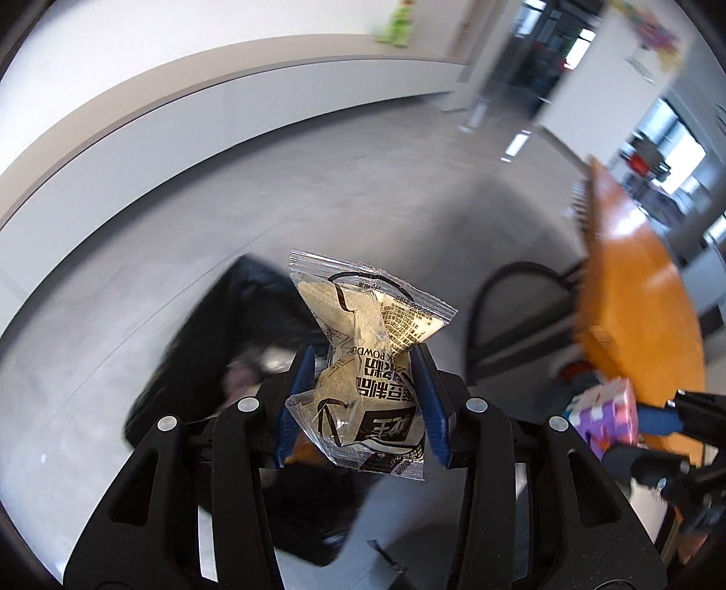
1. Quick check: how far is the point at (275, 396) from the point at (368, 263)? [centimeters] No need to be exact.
~62 cm
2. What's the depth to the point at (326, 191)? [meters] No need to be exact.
Looks like 0.77 m.
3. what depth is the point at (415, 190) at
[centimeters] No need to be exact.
87 cm from the camera.
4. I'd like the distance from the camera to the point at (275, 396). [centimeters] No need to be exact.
I'd estimate 8 cm.
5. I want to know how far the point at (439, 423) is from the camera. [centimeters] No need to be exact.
The camera is 7 cm from the point at (439, 423).
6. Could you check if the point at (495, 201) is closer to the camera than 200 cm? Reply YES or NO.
YES
